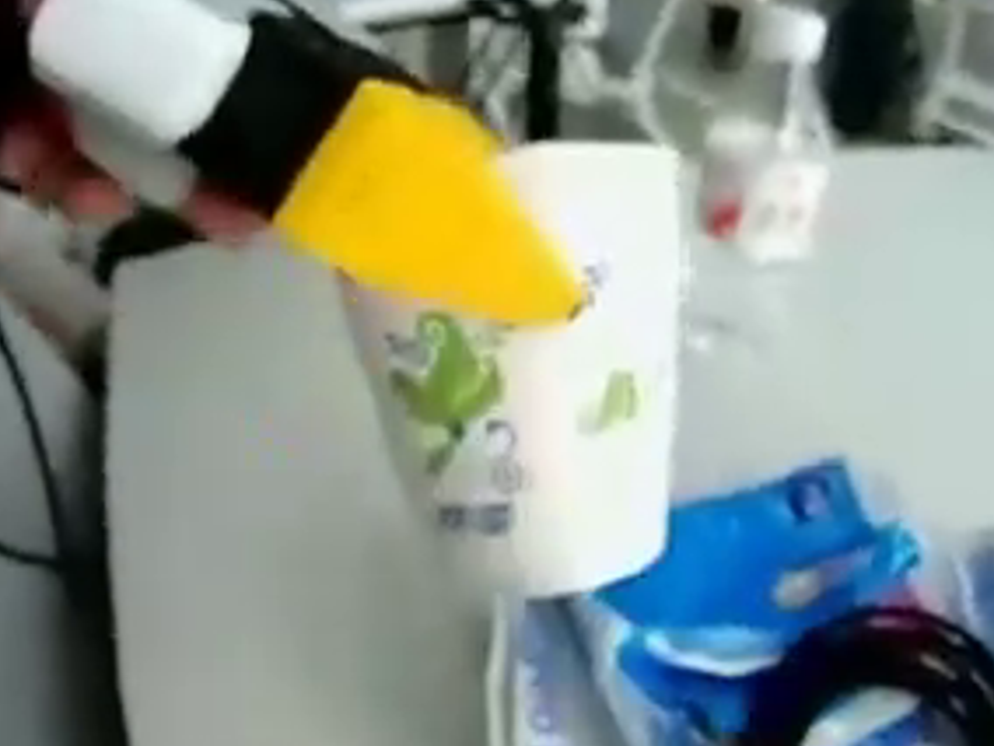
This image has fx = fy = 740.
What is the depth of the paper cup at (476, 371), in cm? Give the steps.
Physical size ≈ 5.6 cm
Endpoints: (365, 371), (673, 371)
Size in the image = 673 - 365 = 308 px
Distance = focal length × physical size / size in the image = 740 × 5.6 / 308 = 13.5 cm
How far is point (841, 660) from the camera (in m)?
0.202
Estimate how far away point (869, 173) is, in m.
0.594
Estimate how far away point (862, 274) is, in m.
0.440
